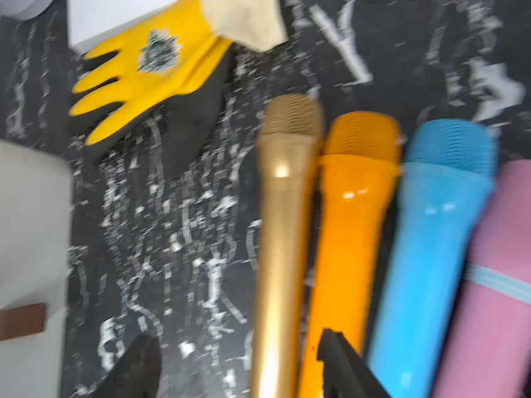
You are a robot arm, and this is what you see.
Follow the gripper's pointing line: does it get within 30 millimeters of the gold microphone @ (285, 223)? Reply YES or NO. NO.
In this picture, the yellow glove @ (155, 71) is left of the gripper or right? It's left for the yellow glove @ (155, 71).
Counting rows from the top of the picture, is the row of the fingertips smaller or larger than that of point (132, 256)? The row number is larger for the fingertips.
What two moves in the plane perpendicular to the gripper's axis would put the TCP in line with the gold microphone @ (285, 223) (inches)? It's 1.1 inches right and 1.7 inches down.
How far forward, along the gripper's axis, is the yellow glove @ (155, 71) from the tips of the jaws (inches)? Something like 8.9 inches.
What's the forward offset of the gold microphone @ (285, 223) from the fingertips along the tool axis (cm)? That'd be 11.6 centimeters.
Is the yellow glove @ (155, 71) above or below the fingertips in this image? In the image, the yellow glove @ (155, 71) is above the fingertips.
